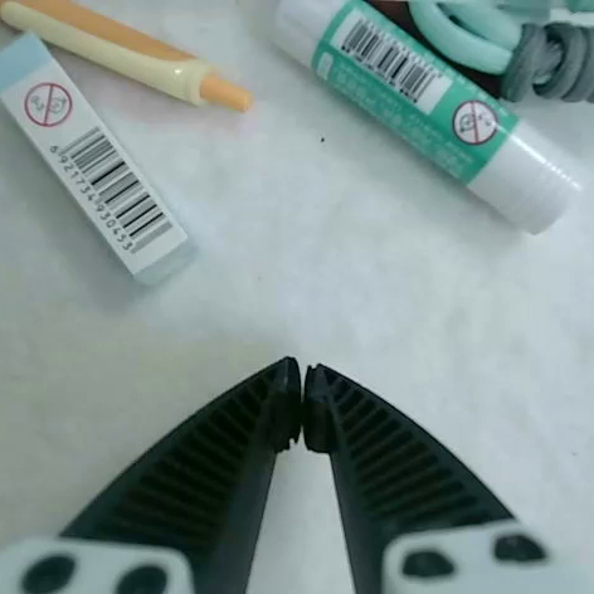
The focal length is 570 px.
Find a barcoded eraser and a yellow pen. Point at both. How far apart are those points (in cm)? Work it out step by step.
Barcoded eraser: pixel (87, 171), depth ≈ 13.3 cm
Yellow pen: pixel (116, 48), depth ≈ 13.8 cm
Difference across the image ≈ 3.1 cm
Depth difference = 13.8 − 13.3 = 0.5 cm
Total distance = √(difference across the image² + depth difference²) = √(3.1² + 0.5²) = 3.1 cm
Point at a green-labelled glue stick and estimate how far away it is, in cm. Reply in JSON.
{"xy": [429, 106], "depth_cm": 13.1}
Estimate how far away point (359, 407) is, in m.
0.110
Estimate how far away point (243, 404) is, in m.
0.112
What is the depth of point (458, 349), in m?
0.143
